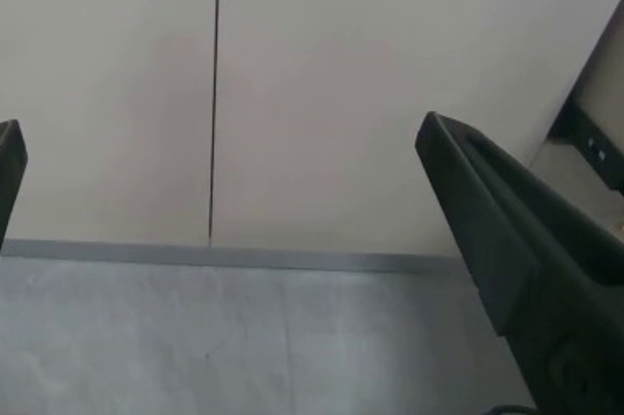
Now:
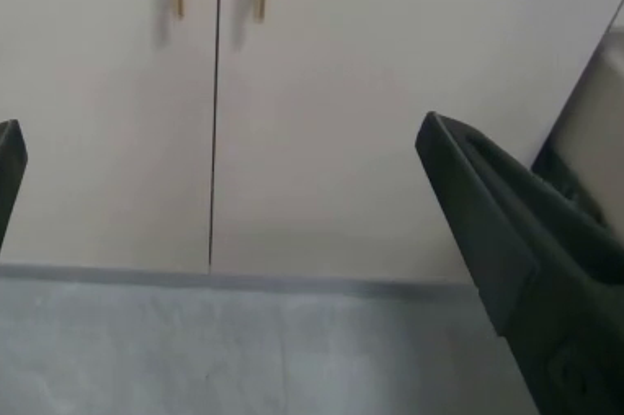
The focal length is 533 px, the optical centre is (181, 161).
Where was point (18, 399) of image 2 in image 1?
[9, 379]
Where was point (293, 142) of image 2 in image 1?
[298, 98]
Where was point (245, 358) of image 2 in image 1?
[248, 336]
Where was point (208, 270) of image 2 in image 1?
[208, 243]
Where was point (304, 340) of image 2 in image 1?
[310, 318]
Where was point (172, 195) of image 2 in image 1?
[170, 159]
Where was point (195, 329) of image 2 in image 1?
[195, 307]
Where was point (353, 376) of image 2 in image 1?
[362, 354]
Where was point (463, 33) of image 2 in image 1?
out of view
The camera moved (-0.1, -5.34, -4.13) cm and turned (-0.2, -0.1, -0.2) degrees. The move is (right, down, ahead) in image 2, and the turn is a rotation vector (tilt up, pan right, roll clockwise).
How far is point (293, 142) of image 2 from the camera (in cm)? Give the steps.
Same point in image 1: (298, 98)
Lens distortion: small
With the camera's turn undone = (298, 98) rotated by (0.2, 0.1, 0.2) degrees = (299, 96)
Parallax in y = 96 - 142 = -46 px
Pixels from centre = 96 - 161 = -65 px
Depth = (focal length * move down - pixels from centre * move ahead) / parallax = (533 * (-5.34) - (-65) * (-4.13)) / (-46) = (-2846.22 - 268.45) / (-46) = -3114.67 / (-46) = 67.7 cm
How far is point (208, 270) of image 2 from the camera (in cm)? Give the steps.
Same point in image 1: (208, 243)
Lens distortion: small
With the camera's turn undone = (208, 243) rotated by (0.2, 0.1, 0.2) degrees = (209, 241)
Parallax in y = 241 - 270 = -29 px
Pixels from centre = 241 - 161 = 80 px
Depth = (focal length * move down - pixels from centre * move ahead) / parallax = (533 * (-5.34) - 80 * (-4.13)) / (-29) = (-2846.22 - (-330.4)) / (-29) = -2515.82 / (-29) = 86.8 cm
